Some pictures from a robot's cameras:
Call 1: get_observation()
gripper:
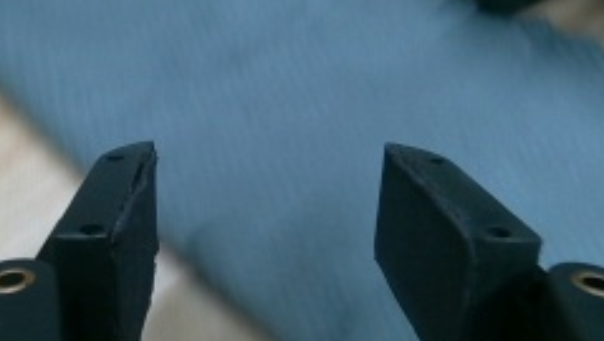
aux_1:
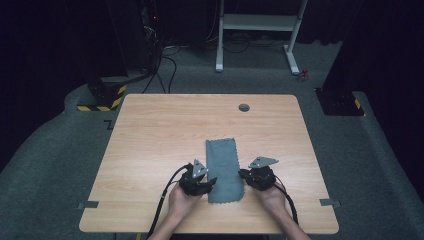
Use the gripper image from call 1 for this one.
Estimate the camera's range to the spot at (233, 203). about 131 millimetres
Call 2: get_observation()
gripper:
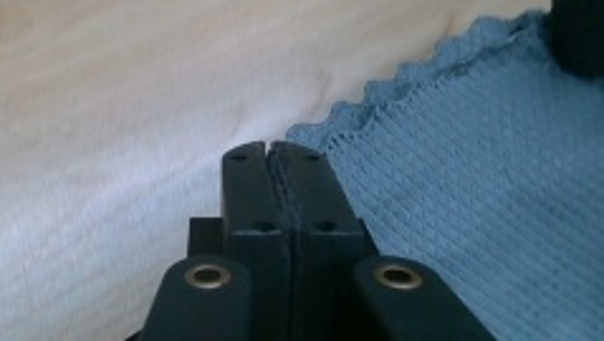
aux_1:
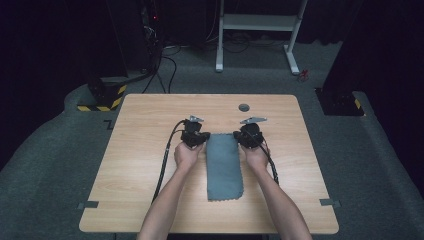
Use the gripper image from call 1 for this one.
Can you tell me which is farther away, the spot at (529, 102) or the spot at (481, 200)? the spot at (529, 102)
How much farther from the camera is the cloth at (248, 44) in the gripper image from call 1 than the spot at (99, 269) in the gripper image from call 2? 29 millimetres
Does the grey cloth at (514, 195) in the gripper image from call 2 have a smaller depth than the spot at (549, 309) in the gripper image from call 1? no
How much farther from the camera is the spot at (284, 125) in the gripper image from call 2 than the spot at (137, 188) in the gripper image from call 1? 84 millimetres
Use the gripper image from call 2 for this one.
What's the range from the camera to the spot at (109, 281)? about 128 millimetres
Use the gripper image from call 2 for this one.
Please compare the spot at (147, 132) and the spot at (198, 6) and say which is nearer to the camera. the spot at (147, 132)
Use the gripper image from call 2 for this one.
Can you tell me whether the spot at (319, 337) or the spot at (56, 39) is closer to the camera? the spot at (319, 337)
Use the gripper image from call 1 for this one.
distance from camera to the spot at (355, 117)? about 148 millimetres
